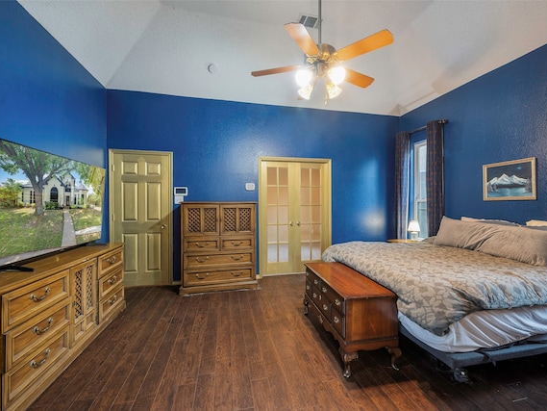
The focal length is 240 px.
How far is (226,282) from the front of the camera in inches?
143

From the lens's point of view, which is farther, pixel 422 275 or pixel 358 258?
pixel 358 258

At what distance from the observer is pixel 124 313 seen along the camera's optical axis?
2.96 metres

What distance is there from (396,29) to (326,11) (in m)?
1.16

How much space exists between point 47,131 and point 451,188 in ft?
17.1

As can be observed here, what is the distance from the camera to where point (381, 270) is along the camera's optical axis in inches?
79.6

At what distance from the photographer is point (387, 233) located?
185 inches

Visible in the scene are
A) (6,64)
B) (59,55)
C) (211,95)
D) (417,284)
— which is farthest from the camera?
(211,95)

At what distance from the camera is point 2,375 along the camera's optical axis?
1449 mm

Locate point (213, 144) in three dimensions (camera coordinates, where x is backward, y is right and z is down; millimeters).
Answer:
(-4111, -985, -1018)

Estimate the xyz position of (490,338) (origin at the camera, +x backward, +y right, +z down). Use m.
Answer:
(-1.54, 1.44, 0.88)

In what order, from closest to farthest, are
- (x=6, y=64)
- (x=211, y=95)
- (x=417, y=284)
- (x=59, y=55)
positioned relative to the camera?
(x=417, y=284)
(x=6, y=64)
(x=59, y=55)
(x=211, y=95)

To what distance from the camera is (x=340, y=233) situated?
4567mm

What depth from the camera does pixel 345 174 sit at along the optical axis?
4.56 metres

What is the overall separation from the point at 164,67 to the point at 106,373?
149 inches

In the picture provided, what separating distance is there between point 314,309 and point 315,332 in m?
0.22

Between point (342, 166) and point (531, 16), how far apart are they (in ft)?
9.27

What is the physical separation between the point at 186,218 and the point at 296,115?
2.60m

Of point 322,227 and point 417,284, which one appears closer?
point 417,284

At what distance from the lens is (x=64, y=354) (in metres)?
1.96

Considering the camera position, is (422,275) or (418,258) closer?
(422,275)

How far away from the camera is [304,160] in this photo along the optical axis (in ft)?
14.5

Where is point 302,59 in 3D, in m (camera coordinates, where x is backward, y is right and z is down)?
(-3.69, 0.45, -2.24)
